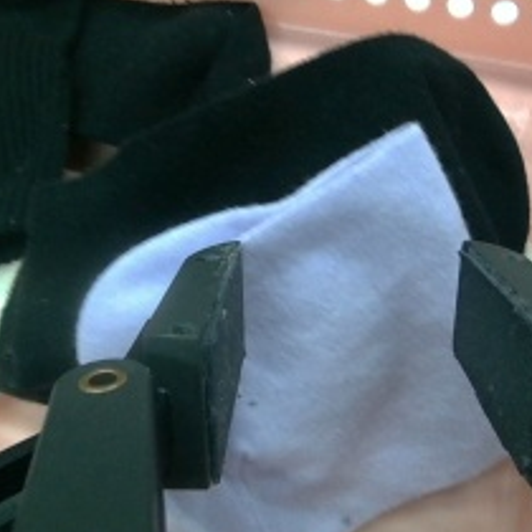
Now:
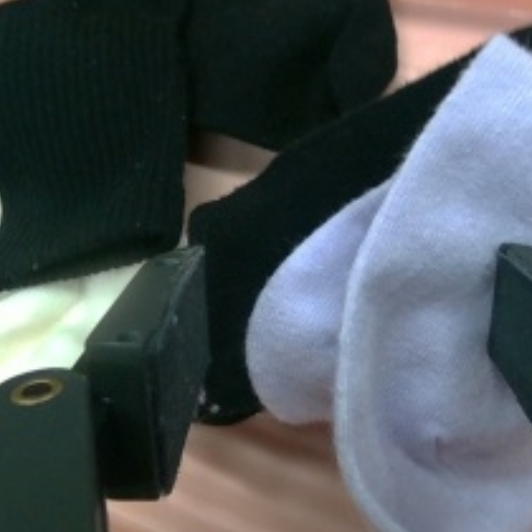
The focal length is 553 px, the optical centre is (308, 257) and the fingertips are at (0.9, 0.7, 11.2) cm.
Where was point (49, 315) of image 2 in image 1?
out of view
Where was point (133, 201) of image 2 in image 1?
[11, 202]
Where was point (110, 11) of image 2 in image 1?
out of view
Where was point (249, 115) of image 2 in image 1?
[130, 125]
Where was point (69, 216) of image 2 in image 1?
out of view
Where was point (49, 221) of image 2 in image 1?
out of view
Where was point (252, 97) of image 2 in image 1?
[134, 109]
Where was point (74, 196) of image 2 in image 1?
out of view
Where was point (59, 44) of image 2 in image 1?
out of view
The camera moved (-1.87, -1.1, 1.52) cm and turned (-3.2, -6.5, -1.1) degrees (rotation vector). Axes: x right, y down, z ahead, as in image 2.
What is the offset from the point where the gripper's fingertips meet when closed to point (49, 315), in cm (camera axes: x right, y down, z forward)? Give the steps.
Match in image 1: out of view, so can't triangulate
Estimated depth ≈ 15.9 cm
Right of the camera = (x - centre x) · depth / focal length = (49 - 308) · 15.9 / 553 = -7.4 cm
Down from the camera = (y - centre y) · depth / focal length = (315 - 257) · 15.9 / 553 = 1.7 cm
Offset = (right, down, depth) - fingertips = (-7.4, 1.7, 15.9) - (0.9, 0.7, 11.2) = (-8.3, 1.0, 4.7) cm
Between the fingers? no
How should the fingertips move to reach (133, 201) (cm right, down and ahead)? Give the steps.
Match in image 1: (11, 202)
Lens distortion: small
Corrected for the turn = (11, 202) rotated by (3.2, 6.5, 1.1) degrees = (87, 169)
Disparity in x = 87 - 133 = -46 px
Pixels from centre = 87 - 308 = -221 px
Depth = (focal length · move right - pixels from centre · move ahead) / disparity = (553 · (-1.87) - (-221) · 1.52) / (-46) = (-1034.11 - (-335.92)) / (-46) = -698.19 / (-46) = 15.2 cm
Right of the camera = (x - centre x) · depth / focal length = (133 - 308) · 15.2 / 553 = -4.8 cm
Down from the camera = (y - centre y) · depth / focal length = (201 - 257) · 15.2 / 553 = -1.5 cm
Offset = (right, down, depth) - fingertips = (-4.8, -1.5, 15.2) - (0.9, 0.7, 11.2) = (-5.7, -2.2, 4.0) cm
Between the fingers? no
